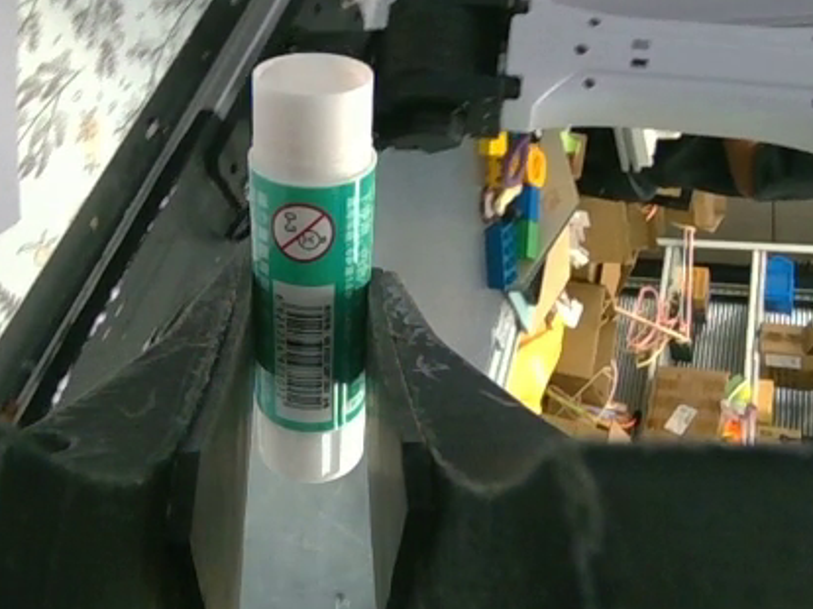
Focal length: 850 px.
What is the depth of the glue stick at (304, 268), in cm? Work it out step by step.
Actual size ≈ 1.7 cm
Opposite edges: (254, 268), (370, 268)
Size in pixels = 370 - 254 = 116 px
Distance from the camera = focal length · actual size / size in pixels = 850 · 1.7 / 116 = 12.5 cm
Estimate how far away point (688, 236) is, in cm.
412.5
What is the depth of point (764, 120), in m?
0.418
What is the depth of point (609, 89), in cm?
43.0
